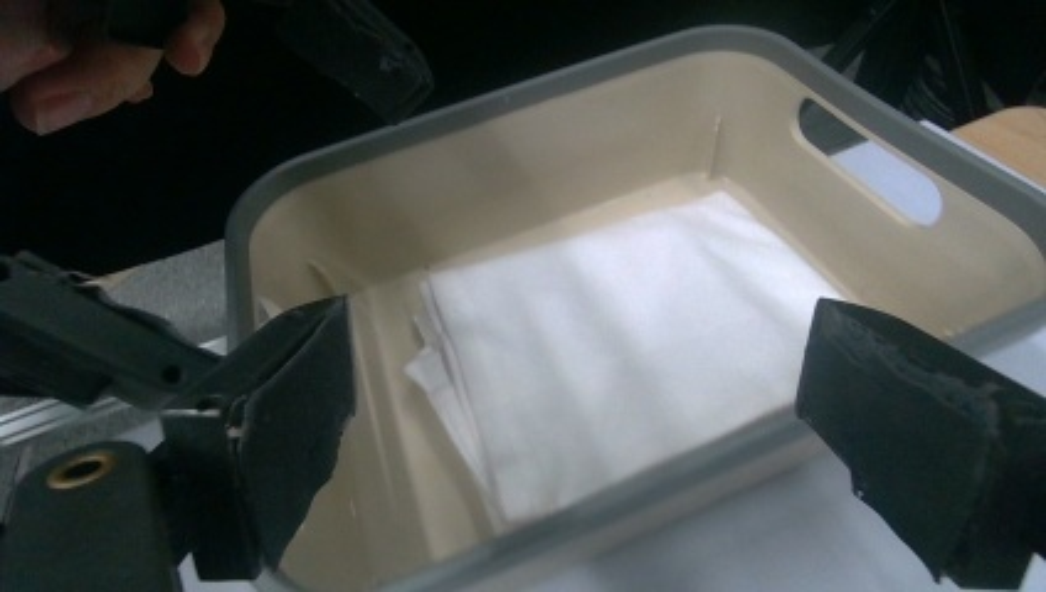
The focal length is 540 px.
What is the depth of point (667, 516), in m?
0.21
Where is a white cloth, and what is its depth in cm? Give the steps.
Location: (615, 339)
Opposite edges: (440, 415), (796, 256)
Size in the image = √((796 − 440)² + (415 − 256)²) = 390 px
Physical size ≈ 17.3 cm
Distance = focal length × physical size / size in the image = 540 × 17.3 / 390 = 24.0 cm
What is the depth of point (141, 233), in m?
1.06
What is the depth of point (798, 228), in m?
0.28
